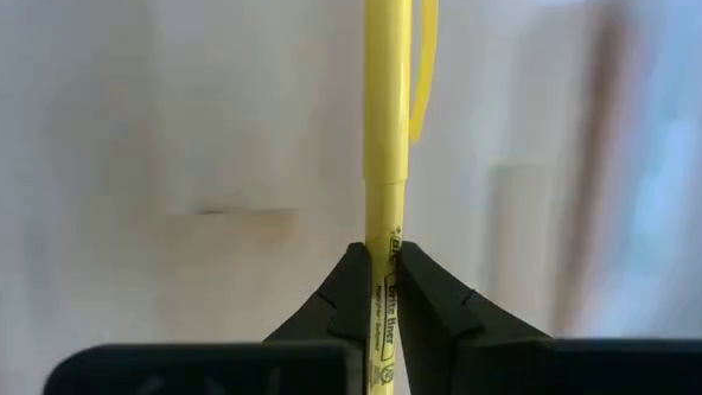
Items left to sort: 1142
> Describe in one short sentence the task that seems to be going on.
A gripper is holding a yellow pen upright, seemingly to move or place it.
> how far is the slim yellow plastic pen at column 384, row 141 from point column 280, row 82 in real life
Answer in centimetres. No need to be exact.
About 6 cm.
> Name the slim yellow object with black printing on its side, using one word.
Pen
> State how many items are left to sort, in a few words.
1142 items
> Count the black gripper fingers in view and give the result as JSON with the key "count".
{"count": 2}
